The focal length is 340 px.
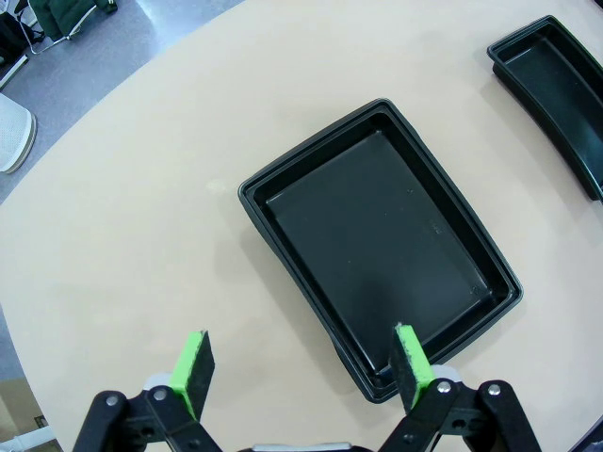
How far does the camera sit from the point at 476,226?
0.748 ft

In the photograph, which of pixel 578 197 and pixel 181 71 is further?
pixel 181 71

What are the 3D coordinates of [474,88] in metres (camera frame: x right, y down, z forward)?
(0.161, -0.132, 0.271)

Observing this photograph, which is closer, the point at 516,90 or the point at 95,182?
the point at 516,90

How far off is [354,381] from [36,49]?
106.92 inches

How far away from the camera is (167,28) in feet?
4.661

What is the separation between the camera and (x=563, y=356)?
0.221 m

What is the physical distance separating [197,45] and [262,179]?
188 mm

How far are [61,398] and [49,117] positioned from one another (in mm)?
1827

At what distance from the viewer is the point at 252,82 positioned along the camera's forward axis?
29.5cm

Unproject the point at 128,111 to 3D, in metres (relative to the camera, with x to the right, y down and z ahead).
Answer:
(-0.179, -0.123, 0.307)

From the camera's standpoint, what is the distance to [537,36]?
0.261 meters

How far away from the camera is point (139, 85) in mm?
311

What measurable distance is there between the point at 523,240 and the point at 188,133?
1.013 ft

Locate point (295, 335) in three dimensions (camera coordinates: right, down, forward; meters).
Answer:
(-0.005, 0.080, 0.253)

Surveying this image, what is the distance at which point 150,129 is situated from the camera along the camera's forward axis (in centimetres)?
29.9

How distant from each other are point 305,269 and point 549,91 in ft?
1.011

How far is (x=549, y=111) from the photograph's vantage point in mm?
262

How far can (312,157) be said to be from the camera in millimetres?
255

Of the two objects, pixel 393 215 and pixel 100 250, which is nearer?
pixel 393 215

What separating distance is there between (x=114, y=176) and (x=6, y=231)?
0.188 m
